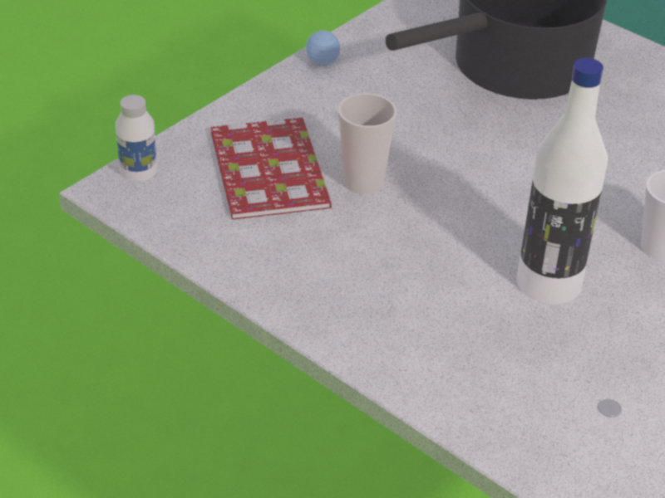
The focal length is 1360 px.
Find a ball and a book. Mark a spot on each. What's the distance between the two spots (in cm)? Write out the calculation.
Ball: at (322, 47), depth ~ 187.5 cm
Book: at (269, 168), depth ~ 171.5 cm
Gap across the image ~ 18.9 cm
Depth gap = 187.5 - 171.5 = 16.0 cm
Straight-line distance = sqrt(gap across the image**2 + depth gap**2) = sqrt(18.9**2 + 16.0**2) = 24.8 cm
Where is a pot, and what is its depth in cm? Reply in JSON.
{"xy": [516, 47], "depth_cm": 180.8}
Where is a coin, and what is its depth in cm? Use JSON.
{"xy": [609, 407], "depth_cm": 143.8}
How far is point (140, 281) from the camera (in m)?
2.526
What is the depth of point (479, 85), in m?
1.880
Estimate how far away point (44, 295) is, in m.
2.490
